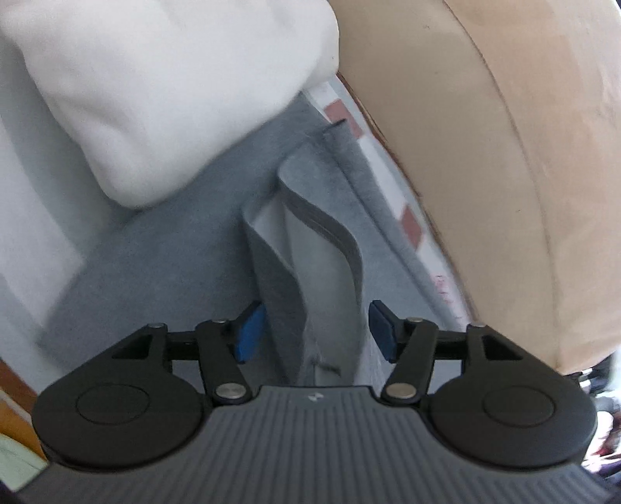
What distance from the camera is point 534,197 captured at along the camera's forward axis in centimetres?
37.5

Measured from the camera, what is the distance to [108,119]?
11.3 centimetres

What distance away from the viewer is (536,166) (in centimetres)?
34.2

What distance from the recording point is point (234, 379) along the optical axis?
69 mm

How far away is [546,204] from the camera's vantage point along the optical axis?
37.3cm

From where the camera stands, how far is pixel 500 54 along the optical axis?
0.26 meters

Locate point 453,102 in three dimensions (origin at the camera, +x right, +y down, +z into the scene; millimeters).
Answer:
(204, -231, 344)

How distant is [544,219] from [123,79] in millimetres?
584

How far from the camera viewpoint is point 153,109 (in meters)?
0.13

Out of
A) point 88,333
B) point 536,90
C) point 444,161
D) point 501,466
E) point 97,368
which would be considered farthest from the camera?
point 444,161

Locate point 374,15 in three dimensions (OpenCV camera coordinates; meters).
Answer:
(0.084, -0.347, 0.295)

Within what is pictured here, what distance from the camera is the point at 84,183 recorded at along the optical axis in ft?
0.51

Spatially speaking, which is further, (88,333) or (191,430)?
(88,333)

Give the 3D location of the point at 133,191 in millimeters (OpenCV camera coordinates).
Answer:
(-108, -40, 144)

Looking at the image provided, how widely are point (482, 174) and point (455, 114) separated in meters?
0.11

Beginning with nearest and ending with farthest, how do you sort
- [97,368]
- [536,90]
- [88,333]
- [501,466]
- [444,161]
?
[501,466]
[97,368]
[88,333]
[536,90]
[444,161]

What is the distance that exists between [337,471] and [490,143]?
0.47m

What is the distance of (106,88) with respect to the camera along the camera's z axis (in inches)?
4.14

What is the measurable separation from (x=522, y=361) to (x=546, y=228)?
0.49 m

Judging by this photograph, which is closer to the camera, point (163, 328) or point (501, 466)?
point (501, 466)

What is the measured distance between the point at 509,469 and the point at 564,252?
585 mm

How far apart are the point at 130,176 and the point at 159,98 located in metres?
0.05

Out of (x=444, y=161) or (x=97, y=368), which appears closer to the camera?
(x=97, y=368)
